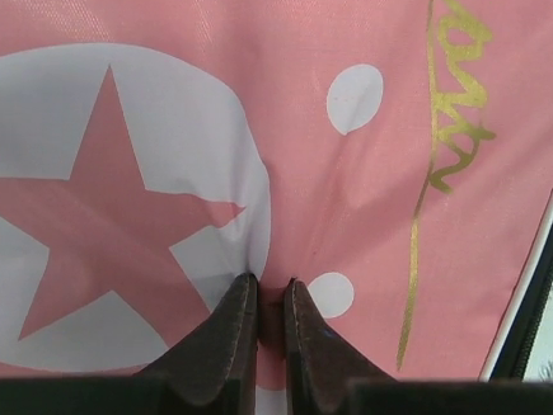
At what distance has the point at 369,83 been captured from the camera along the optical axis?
141mm

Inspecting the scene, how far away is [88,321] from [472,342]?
5.01 inches

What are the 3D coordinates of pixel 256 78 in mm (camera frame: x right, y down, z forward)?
(-5, -35, 136)

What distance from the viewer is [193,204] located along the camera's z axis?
14.0 cm

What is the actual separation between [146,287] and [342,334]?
0.06 meters

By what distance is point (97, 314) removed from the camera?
143 millimetres

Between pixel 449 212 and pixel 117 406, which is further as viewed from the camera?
pixel 449 212

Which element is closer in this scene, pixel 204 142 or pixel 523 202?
pixel 204 142

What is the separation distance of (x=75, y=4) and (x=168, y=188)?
0.05 m

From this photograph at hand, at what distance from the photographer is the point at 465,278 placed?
165mm

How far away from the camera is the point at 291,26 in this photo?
13.2 cm

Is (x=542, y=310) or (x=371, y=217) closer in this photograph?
(x=371, y=217)

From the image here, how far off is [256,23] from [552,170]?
0.362 ft

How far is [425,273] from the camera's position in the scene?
0.526 feet

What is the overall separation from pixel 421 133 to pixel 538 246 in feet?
0.21

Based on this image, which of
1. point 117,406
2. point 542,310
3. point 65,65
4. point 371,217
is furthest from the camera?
point 542,310

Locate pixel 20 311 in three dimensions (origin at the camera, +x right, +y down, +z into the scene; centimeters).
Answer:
(-7.3, 3.0, 14.0)

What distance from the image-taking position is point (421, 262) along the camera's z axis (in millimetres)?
159

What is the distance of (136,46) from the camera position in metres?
0.13

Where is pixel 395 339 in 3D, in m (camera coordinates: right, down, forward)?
(0.040, 0.044, 0.164)

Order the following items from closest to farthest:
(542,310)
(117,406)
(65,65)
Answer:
(117,406) < (65,65) < (542,310)

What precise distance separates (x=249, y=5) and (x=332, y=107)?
3.4cm

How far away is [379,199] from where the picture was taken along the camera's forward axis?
14.9 cm
